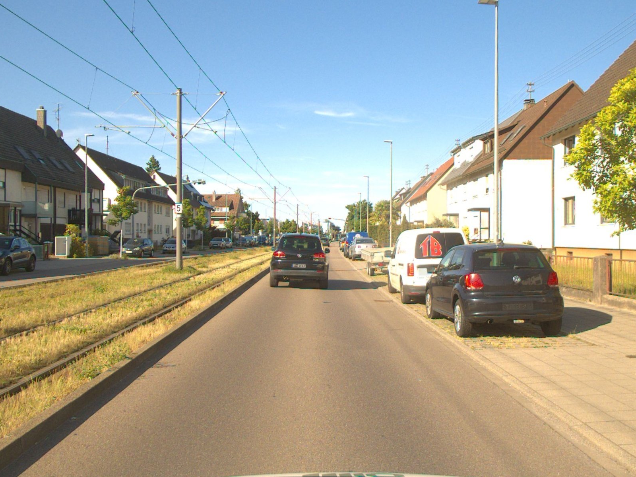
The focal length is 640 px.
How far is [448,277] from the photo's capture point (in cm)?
1134

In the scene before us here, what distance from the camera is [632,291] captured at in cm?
1349

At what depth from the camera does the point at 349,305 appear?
1543 centimetres

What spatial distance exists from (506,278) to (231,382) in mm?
4938

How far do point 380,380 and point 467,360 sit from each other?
1.95m

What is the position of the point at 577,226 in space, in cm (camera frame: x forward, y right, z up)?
(2927, 1185, 52)

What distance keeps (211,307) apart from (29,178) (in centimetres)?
4259

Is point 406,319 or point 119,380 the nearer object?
point 119,380

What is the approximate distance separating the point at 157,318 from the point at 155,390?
5382 mm

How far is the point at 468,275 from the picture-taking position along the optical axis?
1013cm

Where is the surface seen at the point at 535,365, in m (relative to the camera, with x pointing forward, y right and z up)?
(7.93, 2.69, -1.50)

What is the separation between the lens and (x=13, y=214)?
48810mm

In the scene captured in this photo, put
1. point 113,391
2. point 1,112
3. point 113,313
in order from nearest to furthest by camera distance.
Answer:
point 113,391, point 113,313, point 1,112

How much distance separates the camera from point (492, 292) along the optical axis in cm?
999

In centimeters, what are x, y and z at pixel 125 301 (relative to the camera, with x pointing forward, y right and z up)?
(1571, -469, -146)

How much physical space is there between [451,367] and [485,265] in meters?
2.52

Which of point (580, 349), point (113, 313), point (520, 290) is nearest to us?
point (580, 349)

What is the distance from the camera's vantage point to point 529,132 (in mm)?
40920

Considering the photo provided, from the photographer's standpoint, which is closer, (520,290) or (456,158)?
(520,290)

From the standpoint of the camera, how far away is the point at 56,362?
26.0 ft

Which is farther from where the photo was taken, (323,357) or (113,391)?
(323,357)

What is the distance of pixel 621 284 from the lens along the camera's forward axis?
49.4 ft

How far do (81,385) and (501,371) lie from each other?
4751mm
